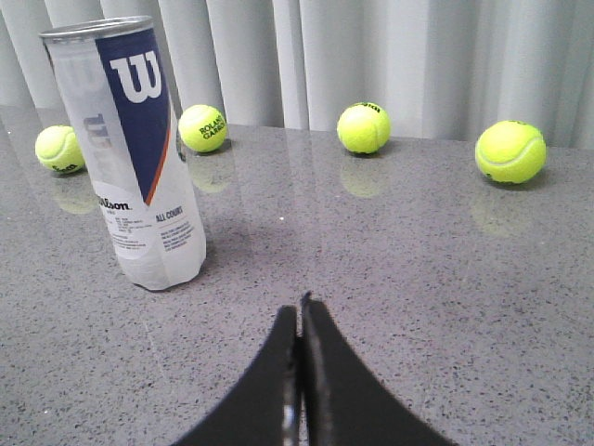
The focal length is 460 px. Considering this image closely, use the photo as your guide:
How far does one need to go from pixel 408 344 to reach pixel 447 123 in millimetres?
401

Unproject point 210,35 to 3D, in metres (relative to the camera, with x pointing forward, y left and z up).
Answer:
(0.734, 0.134, 0.282)

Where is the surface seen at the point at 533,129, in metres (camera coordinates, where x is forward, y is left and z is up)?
(0.475, -0.246, 0.085)

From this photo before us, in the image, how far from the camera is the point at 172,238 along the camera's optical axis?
361mm

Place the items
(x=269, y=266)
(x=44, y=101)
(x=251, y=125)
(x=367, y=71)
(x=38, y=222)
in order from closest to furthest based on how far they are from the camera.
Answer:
(x=269, y=266) → (x=38, y=222) → (x=367, y=71) → (x=251, y=125) → (x=44, y=101)

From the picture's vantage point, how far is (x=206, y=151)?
0.664 m

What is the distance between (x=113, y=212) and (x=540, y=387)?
0.306m

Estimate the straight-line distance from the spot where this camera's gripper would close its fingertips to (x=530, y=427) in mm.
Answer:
204

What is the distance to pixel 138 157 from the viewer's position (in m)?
0.319

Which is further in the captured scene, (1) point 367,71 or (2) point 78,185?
(1) point 367,71

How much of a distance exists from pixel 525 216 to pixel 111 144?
0.370 m

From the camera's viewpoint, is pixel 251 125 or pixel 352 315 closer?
pixel 352 315

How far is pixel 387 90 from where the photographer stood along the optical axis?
0.641 m

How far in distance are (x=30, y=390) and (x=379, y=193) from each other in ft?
1.192

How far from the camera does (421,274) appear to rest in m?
0.375

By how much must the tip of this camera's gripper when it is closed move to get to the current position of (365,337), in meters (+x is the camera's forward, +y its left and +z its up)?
(0.204, -0.047, -0.056)

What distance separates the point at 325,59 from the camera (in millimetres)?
647

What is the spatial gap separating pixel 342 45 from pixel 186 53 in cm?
27.8

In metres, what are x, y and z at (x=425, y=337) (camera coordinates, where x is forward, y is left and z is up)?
(0.315, -0.090, -0.086)

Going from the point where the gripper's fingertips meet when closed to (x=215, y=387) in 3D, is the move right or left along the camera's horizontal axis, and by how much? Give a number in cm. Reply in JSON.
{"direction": "left", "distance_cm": 5.3}

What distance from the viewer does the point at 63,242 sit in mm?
474

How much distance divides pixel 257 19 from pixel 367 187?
1.093 feet

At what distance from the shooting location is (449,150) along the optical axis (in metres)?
0.592

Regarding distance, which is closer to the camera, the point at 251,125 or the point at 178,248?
the point at 178,248

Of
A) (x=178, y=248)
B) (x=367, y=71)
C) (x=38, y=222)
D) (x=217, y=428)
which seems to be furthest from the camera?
(x=367, y=71)

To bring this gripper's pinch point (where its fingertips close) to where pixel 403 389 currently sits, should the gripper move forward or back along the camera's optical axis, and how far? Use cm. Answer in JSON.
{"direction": "forward", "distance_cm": 16.4}

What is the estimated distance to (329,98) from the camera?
67.6 centimetres
